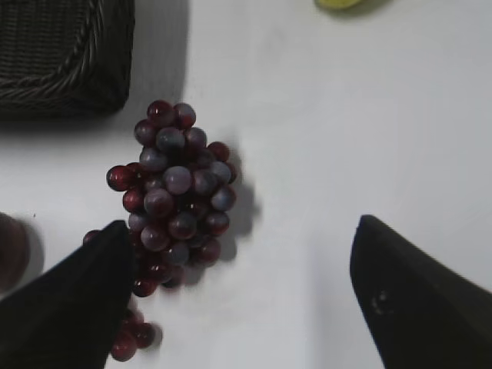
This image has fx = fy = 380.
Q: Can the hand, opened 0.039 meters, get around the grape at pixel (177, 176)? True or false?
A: True
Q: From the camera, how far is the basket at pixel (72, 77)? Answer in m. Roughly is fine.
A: 0.26
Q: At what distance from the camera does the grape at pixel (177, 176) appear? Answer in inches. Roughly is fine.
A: 10
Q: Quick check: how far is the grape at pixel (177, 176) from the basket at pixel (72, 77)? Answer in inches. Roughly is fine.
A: 4
